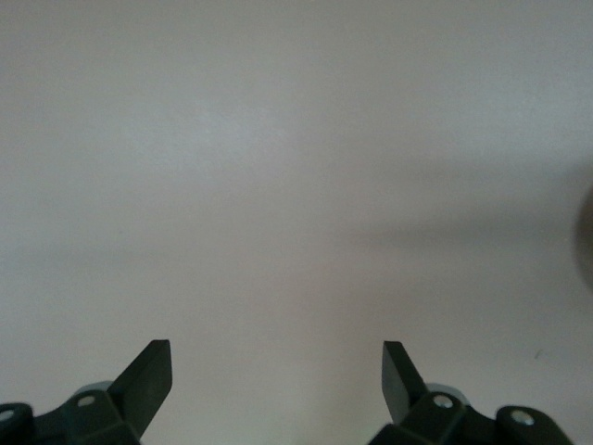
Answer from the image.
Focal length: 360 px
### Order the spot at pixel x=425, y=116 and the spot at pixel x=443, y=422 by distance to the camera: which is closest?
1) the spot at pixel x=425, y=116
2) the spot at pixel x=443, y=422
2)

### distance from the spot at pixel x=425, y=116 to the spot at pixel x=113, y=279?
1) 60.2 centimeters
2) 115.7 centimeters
1)

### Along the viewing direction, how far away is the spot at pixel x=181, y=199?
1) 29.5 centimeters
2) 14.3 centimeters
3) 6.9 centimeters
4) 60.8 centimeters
4)

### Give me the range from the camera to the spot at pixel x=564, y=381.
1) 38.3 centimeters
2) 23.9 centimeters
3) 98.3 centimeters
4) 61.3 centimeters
4)

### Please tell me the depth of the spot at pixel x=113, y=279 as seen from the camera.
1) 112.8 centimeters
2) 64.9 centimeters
2)

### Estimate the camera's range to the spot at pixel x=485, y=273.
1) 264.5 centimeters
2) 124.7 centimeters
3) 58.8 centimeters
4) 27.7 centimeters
3)

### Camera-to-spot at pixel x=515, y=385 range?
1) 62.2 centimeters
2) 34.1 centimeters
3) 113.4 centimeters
1)

